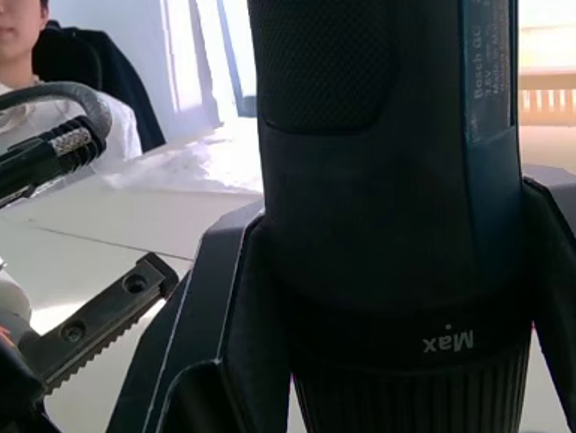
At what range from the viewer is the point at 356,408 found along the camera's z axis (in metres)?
0.085

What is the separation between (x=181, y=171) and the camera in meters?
0.668

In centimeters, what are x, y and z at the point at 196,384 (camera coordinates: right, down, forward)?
(-0.9, 1.7, 6.4)

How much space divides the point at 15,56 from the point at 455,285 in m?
1.019

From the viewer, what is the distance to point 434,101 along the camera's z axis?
0.213 ft

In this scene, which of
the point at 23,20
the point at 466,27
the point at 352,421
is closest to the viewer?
the point at 466,27

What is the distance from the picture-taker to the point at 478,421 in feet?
0.276

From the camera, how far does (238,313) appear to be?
7.1 centimetres

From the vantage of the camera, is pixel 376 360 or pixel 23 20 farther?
pixel 23 20

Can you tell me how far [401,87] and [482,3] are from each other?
1.3 centimetres

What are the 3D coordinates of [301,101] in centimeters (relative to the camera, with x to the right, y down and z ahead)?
(0.2, -1.4, 7.0)

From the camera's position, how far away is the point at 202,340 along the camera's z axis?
6.6 centimetres

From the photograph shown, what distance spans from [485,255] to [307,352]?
1.16 inches

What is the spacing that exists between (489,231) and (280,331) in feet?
0.112

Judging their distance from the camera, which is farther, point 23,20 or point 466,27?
point 23,20

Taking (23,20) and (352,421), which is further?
(23,20)

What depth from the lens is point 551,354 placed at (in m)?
0.074

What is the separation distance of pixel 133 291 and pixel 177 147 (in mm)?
623

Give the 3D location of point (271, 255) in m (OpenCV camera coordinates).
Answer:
(-0.002, 0.006, 0.085)

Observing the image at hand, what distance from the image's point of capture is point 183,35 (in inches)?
42.19

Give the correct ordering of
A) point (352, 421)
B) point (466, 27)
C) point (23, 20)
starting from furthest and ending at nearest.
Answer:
point (23, 20) > point (352, 421) > point (466, 27)

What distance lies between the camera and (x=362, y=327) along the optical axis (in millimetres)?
78
